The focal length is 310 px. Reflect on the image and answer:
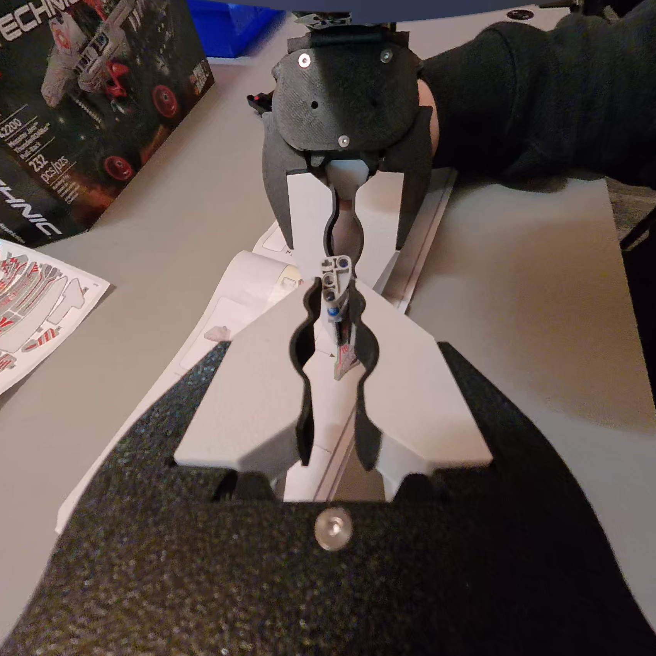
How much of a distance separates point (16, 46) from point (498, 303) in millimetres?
361

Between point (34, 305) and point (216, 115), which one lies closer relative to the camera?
point (34, 305)

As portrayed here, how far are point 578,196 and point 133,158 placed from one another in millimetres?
401

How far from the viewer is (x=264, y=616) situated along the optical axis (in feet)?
0.142

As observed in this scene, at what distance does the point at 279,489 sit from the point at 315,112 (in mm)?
187

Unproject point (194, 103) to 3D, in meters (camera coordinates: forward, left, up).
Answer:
(0.358, 0.156, 0.265)

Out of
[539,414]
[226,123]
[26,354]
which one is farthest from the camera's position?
[226,123]

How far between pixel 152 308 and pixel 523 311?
259 millimetres

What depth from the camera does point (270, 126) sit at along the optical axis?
16.4 cm

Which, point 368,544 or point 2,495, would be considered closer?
point 368,544

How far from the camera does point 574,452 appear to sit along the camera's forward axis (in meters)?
0.163

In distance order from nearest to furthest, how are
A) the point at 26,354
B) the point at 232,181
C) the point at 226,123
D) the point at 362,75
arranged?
the point at 362,75 < the point at 26,354 < the point at 232,181 < the point at 226,123

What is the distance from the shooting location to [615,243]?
0.220 metres

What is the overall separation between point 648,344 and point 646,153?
0.523 ft

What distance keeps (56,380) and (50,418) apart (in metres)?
0.025

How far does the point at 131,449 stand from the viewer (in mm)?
68

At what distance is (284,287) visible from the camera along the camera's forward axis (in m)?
0.219

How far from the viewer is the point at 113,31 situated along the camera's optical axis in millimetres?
255

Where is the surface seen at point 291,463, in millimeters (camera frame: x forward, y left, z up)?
(75, 8, -32)

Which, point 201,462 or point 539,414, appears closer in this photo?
point 201,462

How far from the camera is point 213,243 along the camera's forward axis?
25.6 centimetres

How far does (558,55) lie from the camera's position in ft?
0.653

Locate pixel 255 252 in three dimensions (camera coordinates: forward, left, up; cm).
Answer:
(24.5, 5.6, 6.1)
